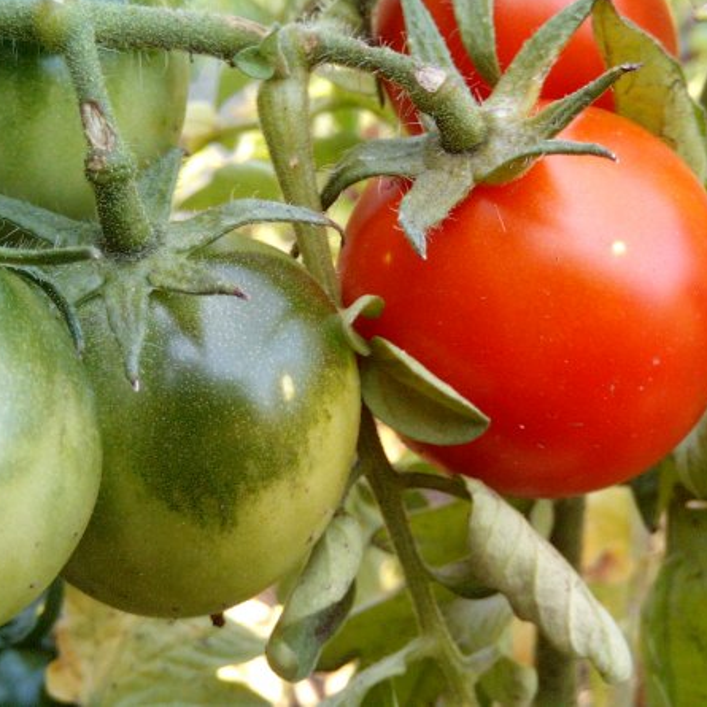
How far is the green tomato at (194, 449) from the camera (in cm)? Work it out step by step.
Edge pixels: (213, 244), (210, 615)
Physical span ≈ 4.8 cm
Span in the image = sqrt((213 - 210)^2 + (615 - 244)^2) = 371 px
Focal length ≈ 1740 px
Distance from the camera = focal length * physical span / span in the image = 1740 * 4.8 / 371 = 22.5 cm
